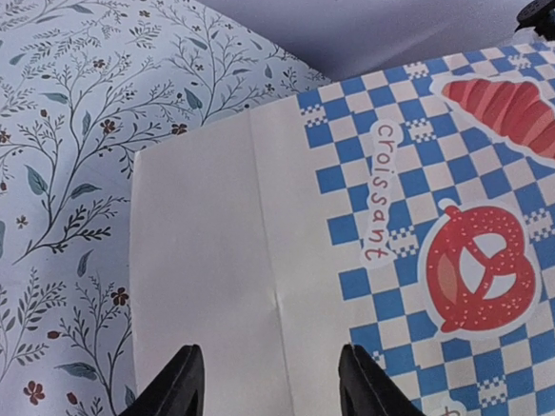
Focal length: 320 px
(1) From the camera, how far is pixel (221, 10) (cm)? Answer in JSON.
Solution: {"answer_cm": 47.8}
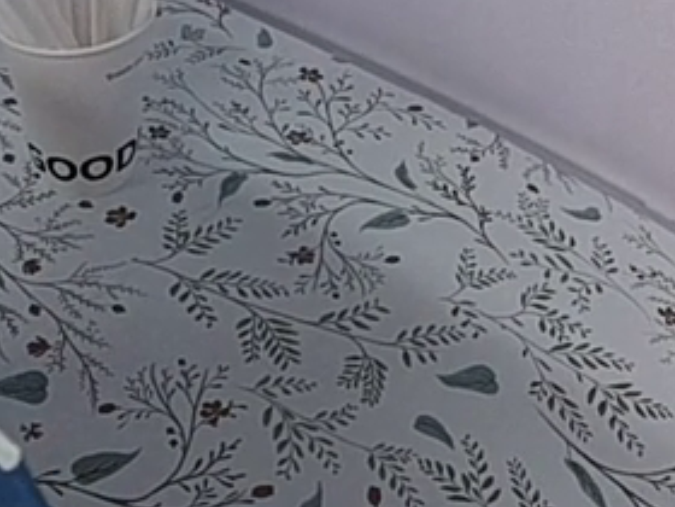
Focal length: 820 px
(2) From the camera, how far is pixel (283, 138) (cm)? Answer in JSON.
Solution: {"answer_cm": 52.8}
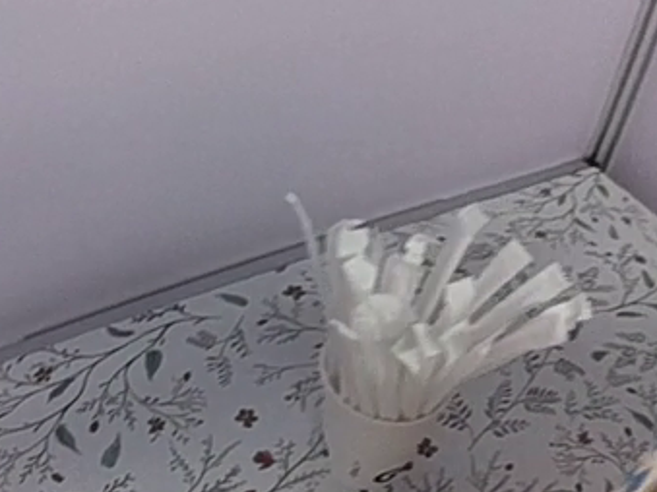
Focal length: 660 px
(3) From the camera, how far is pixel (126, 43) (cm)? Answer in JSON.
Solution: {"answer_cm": 44.4}
